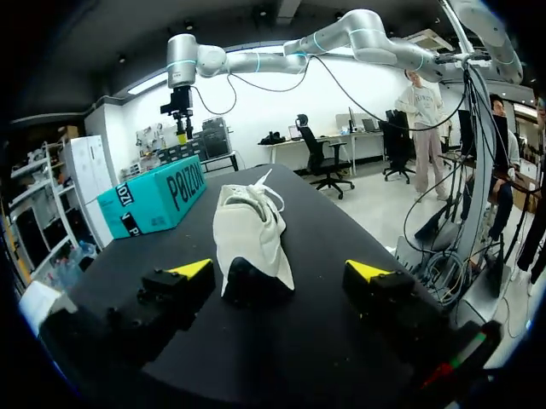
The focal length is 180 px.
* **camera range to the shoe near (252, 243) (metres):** 0.18
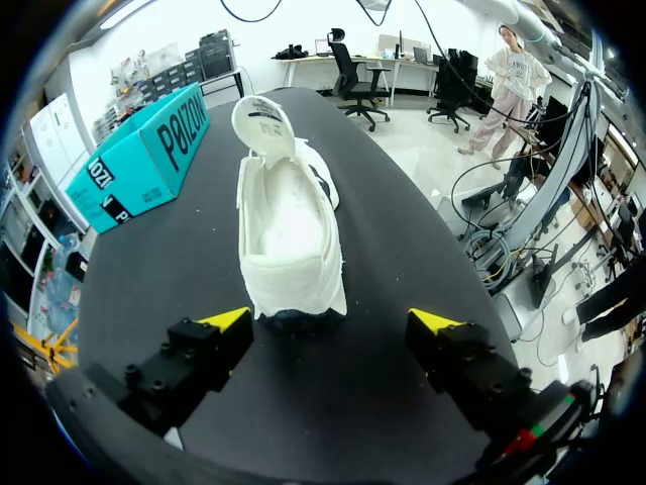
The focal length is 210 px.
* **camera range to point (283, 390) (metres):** 0.16
